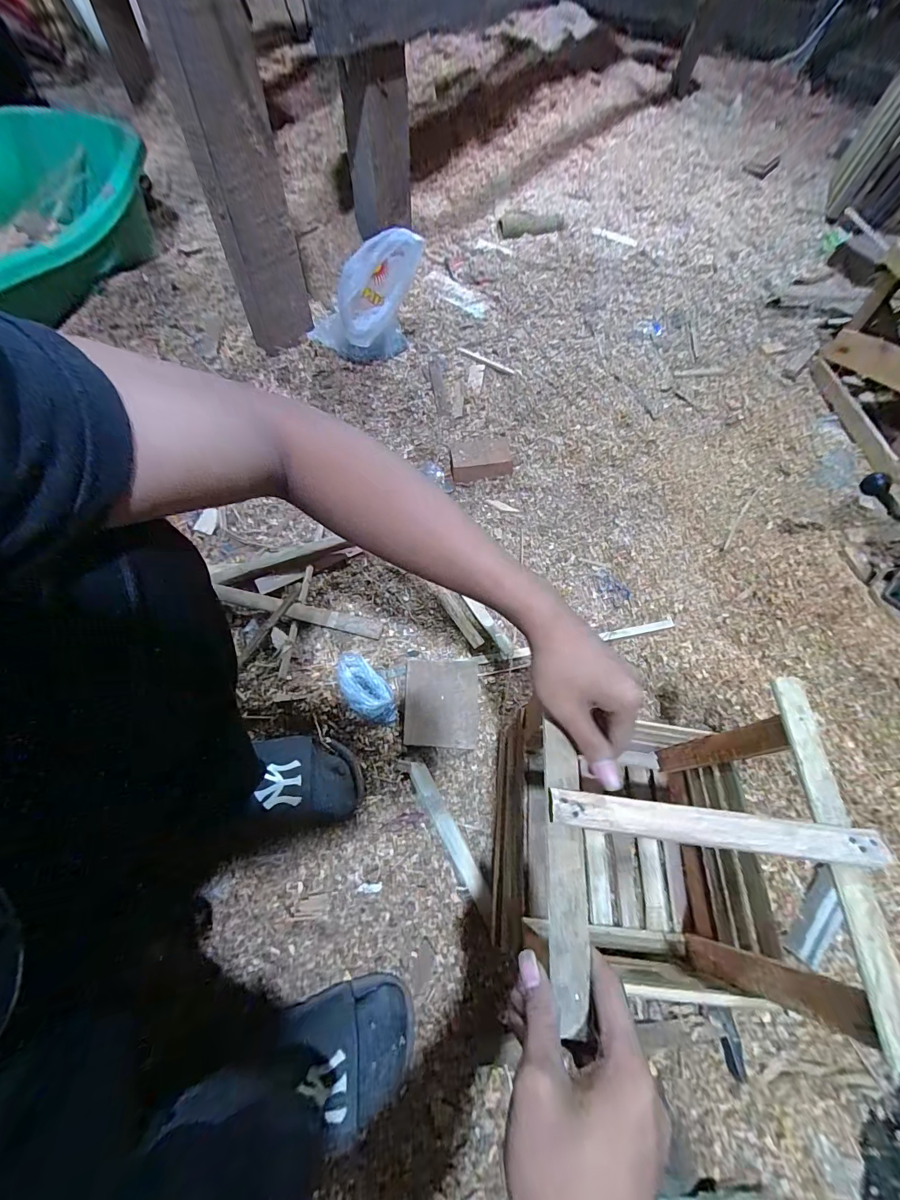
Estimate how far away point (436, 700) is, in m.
0.575
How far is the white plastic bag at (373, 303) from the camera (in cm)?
84.3
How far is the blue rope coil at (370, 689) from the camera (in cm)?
57.6
